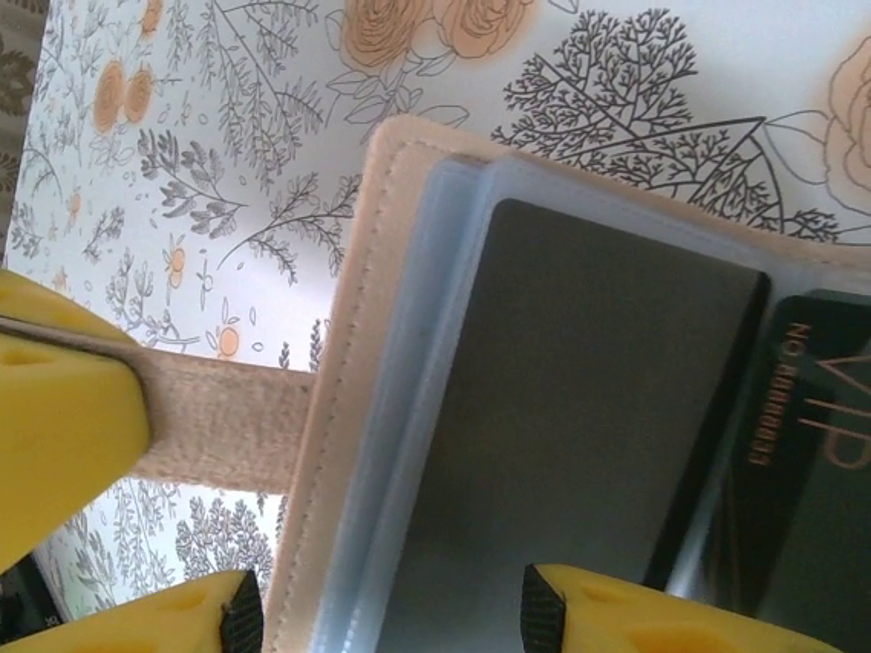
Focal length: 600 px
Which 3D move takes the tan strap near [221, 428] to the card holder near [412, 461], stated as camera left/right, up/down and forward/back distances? 1.2 inches to the right / 0.2 inches down / 0.0 inches back.
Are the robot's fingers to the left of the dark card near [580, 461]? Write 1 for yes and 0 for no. 1
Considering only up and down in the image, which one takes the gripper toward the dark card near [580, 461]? Up.
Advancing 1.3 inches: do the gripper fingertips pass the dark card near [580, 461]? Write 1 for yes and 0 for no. 1
